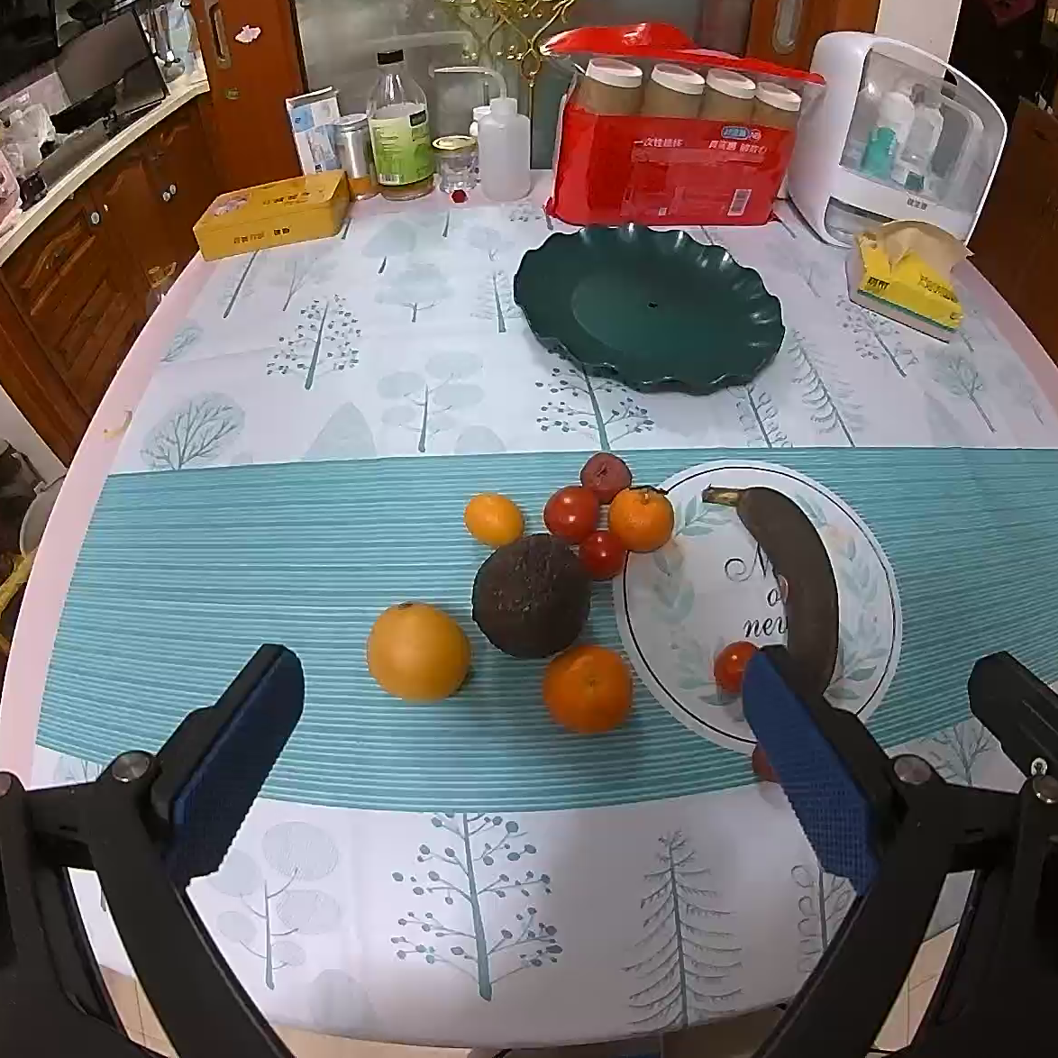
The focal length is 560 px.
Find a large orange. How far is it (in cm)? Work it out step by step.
Location: (588, 681)
Opposite edges: (542, 689), (632, 689)
Size in pixels = 632 - 542 = 90 px
Physical size: about 4.4 cm
Depth = focal length * physical size / size in pixels = 560 * 4.4 / 90 = 27.4 cm
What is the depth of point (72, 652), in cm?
28.2
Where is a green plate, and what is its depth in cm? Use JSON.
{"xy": [658, 311], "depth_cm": 45.8}
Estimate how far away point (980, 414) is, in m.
0.411
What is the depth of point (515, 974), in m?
0.197
